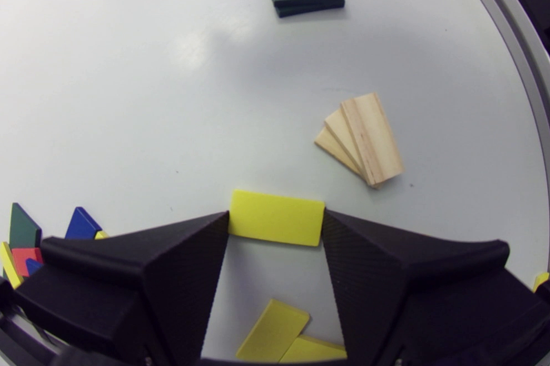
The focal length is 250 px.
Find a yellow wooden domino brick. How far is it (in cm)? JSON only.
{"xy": [275, 218], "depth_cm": 11.1}
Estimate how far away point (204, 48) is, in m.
0.129
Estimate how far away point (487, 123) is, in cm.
12.1
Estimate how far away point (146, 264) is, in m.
0.051
